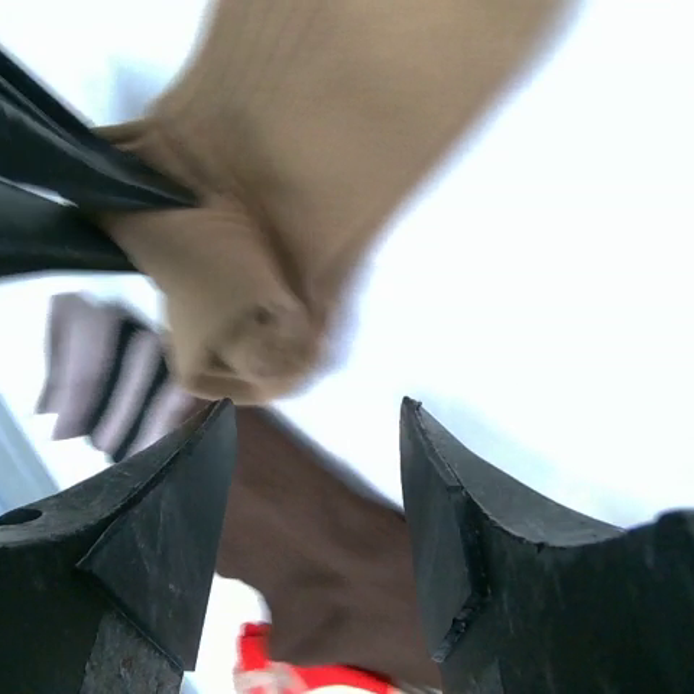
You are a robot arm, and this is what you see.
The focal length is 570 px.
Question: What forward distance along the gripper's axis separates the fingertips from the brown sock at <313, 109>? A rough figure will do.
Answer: approx. 7 cm

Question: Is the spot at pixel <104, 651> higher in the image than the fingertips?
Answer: no

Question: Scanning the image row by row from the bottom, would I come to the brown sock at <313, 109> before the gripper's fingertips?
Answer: no

